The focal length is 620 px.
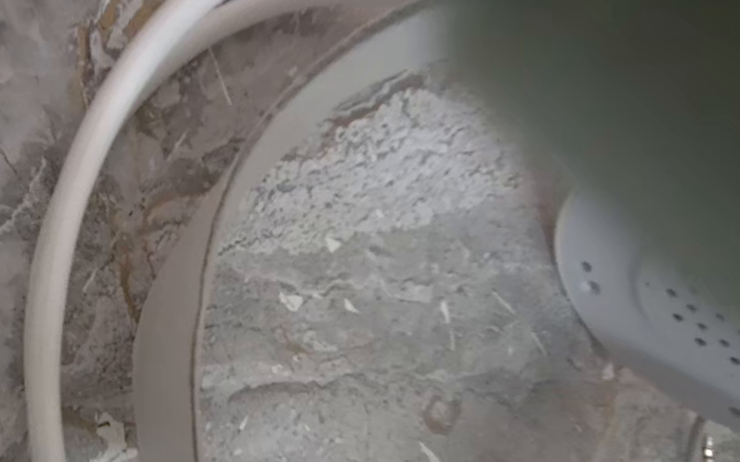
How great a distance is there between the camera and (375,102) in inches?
7.56

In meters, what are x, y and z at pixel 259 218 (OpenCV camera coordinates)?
(-0.029, -0.003, 0.166)

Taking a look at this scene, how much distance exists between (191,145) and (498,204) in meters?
0.10

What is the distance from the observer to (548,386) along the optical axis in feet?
0.77

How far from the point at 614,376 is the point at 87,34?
20.5cm

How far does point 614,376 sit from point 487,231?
0.07 m

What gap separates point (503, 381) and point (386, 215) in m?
0.07

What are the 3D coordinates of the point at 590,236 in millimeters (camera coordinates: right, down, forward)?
(62, 4, 226)

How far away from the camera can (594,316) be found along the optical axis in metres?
0.24

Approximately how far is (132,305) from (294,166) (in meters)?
0.06

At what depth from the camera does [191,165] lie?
154 millimetres

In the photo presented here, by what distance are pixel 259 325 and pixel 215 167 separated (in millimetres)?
40

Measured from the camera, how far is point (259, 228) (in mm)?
166

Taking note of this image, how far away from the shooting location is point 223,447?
0.16 meters

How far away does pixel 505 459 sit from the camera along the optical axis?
8.65 inches

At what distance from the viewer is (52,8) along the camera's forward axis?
135mm

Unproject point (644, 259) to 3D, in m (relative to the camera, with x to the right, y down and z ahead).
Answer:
(0.074, 0.011, 0.221)

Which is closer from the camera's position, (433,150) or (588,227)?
(433,150)

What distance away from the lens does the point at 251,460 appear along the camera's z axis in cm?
16.1
